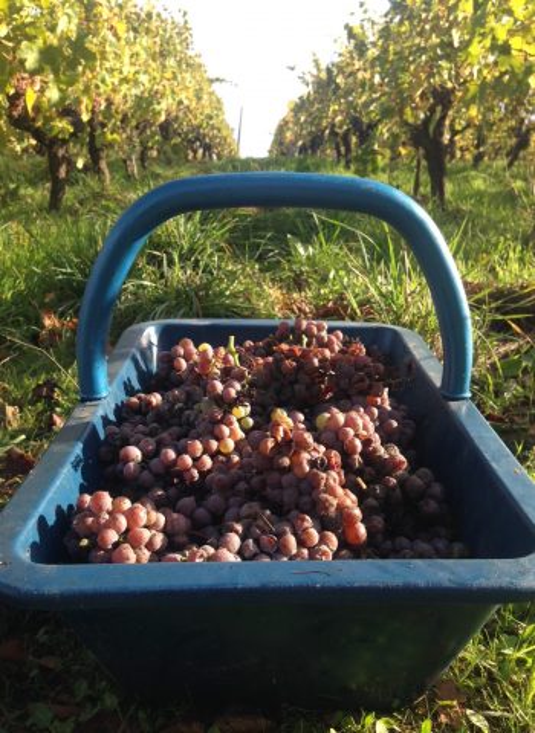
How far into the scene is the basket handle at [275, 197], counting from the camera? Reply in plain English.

Looking through the camera, the basket handle at [275, 197] is about 89.8 cm away.

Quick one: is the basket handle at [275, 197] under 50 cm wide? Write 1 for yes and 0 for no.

1

